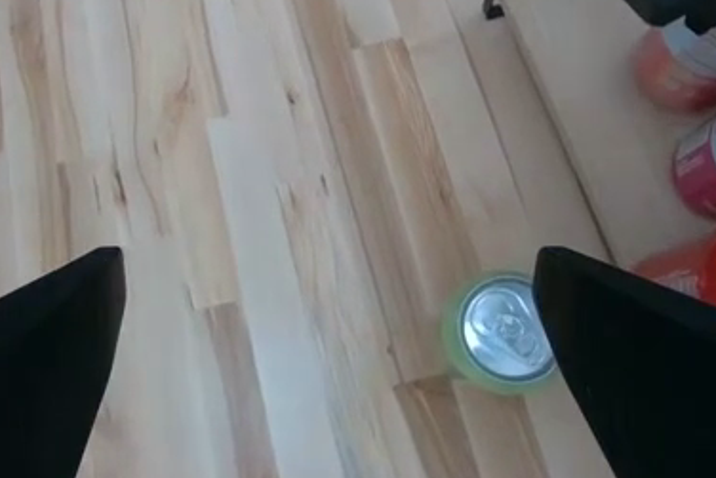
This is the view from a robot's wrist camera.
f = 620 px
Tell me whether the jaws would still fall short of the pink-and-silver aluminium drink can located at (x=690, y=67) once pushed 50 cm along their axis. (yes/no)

No

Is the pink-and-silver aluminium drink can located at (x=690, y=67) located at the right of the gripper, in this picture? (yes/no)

Yes

